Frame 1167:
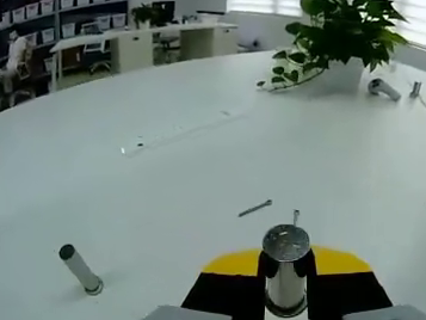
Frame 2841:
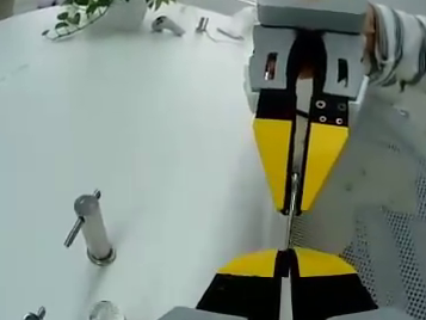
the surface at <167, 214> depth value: 9.9 inches.
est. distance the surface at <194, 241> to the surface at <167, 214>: 1.6 inches.
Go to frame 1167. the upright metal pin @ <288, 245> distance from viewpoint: 4.1 inches.
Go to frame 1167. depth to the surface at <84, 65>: 158.9 inches.
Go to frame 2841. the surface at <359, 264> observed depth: 8.2 inches.
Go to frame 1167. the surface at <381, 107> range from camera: 25.0 inches.
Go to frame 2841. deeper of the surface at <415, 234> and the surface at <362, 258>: The surface at <362, 258>.
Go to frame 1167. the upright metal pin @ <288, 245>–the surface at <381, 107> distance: 29.0 inches.
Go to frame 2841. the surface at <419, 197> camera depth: 7.1 inches.
